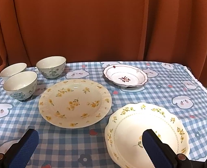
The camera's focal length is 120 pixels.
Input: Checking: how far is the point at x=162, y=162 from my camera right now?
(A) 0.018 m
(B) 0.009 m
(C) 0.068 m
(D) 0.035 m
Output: C
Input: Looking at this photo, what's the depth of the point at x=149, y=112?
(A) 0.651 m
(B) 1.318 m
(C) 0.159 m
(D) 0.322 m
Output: D
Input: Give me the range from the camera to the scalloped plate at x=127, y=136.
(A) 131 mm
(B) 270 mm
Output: B
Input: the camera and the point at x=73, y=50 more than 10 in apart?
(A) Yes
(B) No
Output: A
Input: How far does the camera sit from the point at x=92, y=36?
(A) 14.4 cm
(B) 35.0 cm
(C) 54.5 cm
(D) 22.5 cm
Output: C
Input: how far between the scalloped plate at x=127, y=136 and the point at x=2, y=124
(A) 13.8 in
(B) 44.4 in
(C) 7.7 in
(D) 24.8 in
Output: A
